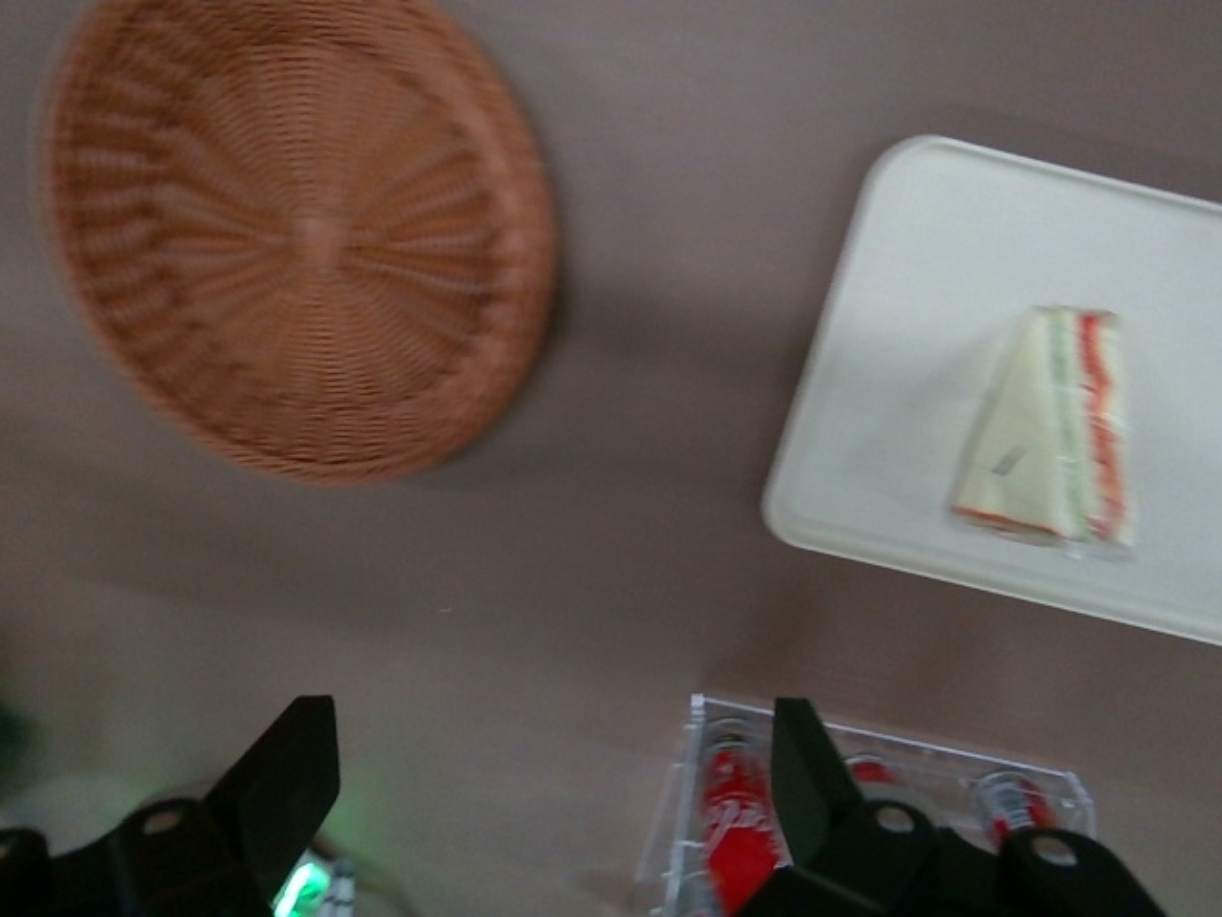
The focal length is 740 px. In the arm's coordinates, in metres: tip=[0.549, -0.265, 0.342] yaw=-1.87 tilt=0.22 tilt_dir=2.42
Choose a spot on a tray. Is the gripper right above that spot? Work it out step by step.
Tray: at (915, 285)
Going straight down, the gripper lands at: (640, 363)
Error right in the image ~ 0.165 m
Error up in the image ~ 0.051 m
Image right, in the arm's axes = (cos(yaw), sin(yaw)) = (cos(-1.87), sin(-1.87)) = (-0.295, -0.956)
Image up, in the arm's axes = (-sin(yaw), cos(yaw)) = (0.956, -0.295)
Move = error right * image right + error up * image up = 0.165 * (-0.295, -0.956) + 0.051 * (0.956, -0.295) = (0.000, -0.173) m
Goal = tip + move = (0.549, -0.265) + (0.000, -0.173) = (0.549, -0.438) m
Length of the move = sqrt(0.000**2 + (-0.173)**2) = 0.173 m
Lined up (within 0.02 m)? 0.173 >= 0.02, so no
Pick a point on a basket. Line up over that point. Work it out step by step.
Basket: at (298, 230)
Going straight down, the gripper lands at: (640, 363)
Error right in the image ~ -0.211 m
Error up in the image ~ 0.084 m
Image right, in the arm's axes = (cos(yaw), sin(yaw)) = (cos(-1.87), sin(-1.87)) = (-0.295, -0.956)
Image up, in the arm's axes = (-sin(yaw), cos(yaw)) = (0.956, -0.295)
Move = error right * image right + error up * image up = -0.211 * (-0.295, -0.956) + 0.084 * (0.956, -0.295) = (0.143, 0.177) m
Goal = tip + move = (0.549, -0.265) + (0.143, 0.177) = (0.692, -0.088) m
Length of the move = sqrt(0.143**2 + 0.177**2) = 0.228 m
Lined up before moving (within 0.02 m)? 0.228 >= 0.02, so no
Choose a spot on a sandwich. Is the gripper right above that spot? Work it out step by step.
Sandwich: at (1049, 423)
Going straight down, the gripper lands at: (640, 363)
Error right in the image ~ 0.230 m
Error up in the image ~ -0.017 m
Image right, in the arm's axes = (cos(yaw), sin(yaw)) = (cos(-1.87), sin(-1.87)) = (-0.295, -0.956)
Image up, in the arm's axes = (-sin(yaw), cos(yaw)) = (0.956, -0.295)
Move = error right * image right + error up * image up = 0.230 * (-0.295, -0.956) + (-0.017) * (0.956, -0.295) = (-0.084, -0.215) m
Goal = tip + move = (0.549, -0.265) + (-0.084, -0.215) = (0.465, -0.480) m
Length of the move = sqrt((-0.084)**2 + (-0.215)**2) = 0.231 m
Lined up (within 0.02 m)? 0.231 >= 0.02, so no
